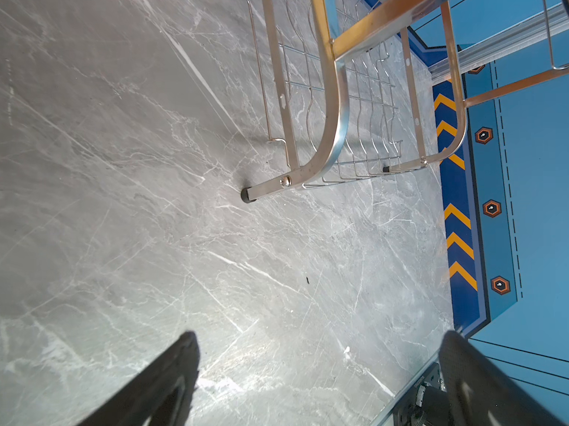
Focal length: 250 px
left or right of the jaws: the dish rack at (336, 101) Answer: right
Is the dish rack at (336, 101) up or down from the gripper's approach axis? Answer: up
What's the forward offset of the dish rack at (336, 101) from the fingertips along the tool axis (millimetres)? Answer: 113
